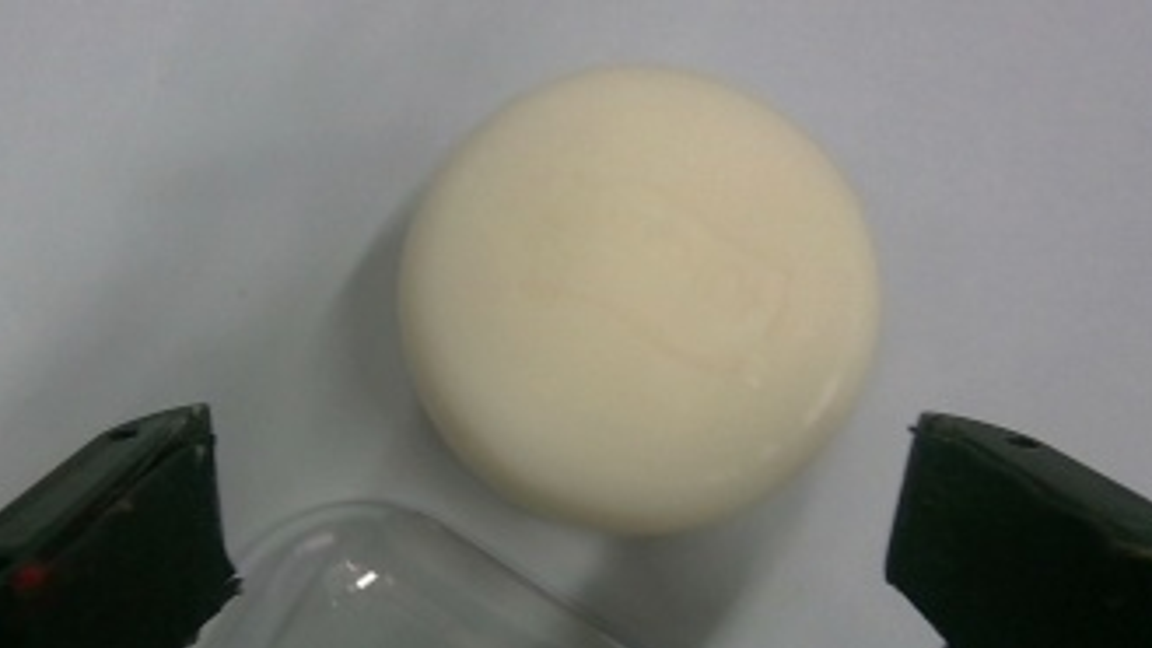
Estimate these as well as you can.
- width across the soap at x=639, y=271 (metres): 0.064
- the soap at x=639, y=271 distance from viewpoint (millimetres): 99
